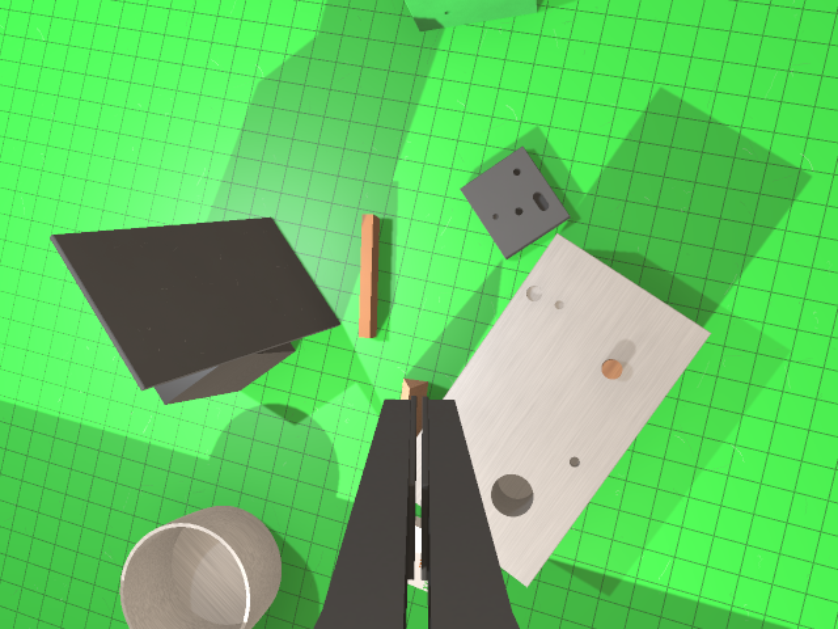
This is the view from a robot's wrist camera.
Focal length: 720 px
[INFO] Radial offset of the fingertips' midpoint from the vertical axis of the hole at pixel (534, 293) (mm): 43
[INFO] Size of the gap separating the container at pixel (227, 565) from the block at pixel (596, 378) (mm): 129
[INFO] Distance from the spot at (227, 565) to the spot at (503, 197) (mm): 371
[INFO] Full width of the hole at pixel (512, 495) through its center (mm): 28
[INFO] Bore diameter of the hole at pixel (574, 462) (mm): 7
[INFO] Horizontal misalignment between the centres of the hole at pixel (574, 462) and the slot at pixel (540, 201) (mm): 182
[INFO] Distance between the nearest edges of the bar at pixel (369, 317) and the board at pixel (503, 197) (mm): 69
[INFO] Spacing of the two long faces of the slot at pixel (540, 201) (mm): 8
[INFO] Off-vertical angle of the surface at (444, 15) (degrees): 0
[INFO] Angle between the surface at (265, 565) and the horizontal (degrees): 88
